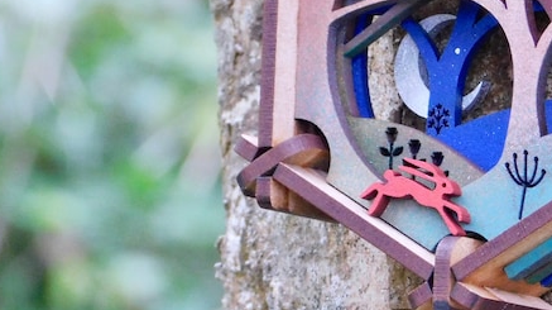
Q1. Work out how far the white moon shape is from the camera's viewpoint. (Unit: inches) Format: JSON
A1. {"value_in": 13.8}

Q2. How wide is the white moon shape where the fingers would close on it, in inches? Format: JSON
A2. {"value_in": 0.7}

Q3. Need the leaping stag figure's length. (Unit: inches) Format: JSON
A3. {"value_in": 0.7}

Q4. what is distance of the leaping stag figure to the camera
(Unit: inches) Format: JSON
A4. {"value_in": 13.2}

